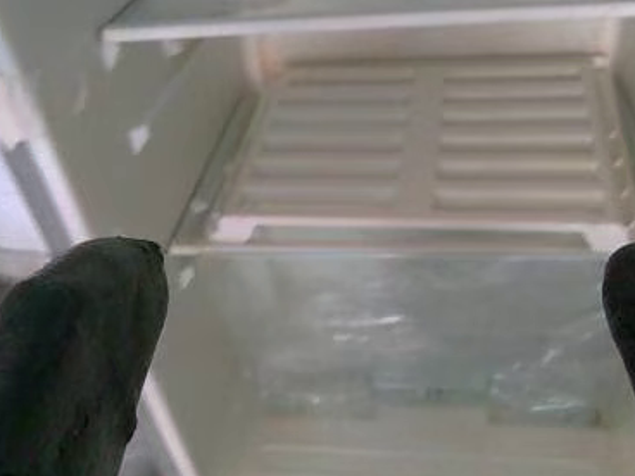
**Question:** What depth would a depth sensor at the camera report for point (308, 71)? Answer in a sentence.
**Answer:** Point (308, 71) lies at roughly 68.5 centimetres from the camera.

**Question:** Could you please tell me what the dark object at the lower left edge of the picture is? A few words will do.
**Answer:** A dark gripper finger

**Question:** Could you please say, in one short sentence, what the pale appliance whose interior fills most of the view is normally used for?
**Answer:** It is normally used to keep food and drinks cold.

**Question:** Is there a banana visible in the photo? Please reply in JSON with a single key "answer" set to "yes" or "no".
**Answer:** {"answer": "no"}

